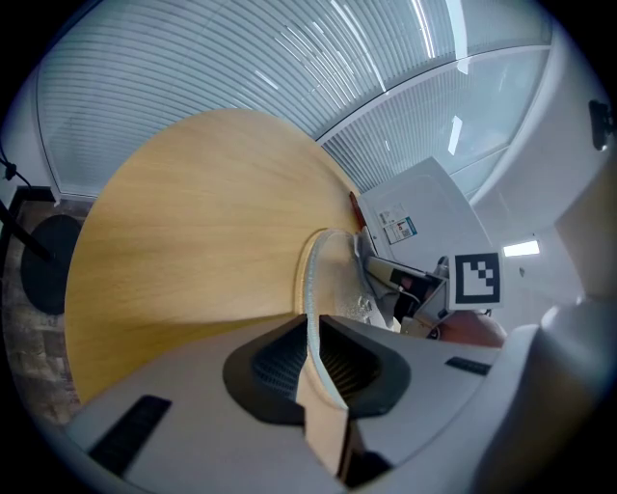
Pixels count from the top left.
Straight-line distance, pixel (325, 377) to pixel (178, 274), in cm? 14.6 centimetres
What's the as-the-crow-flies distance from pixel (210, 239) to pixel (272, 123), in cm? 26.8 centimetres
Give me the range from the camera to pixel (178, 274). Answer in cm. 6.0 centimetres
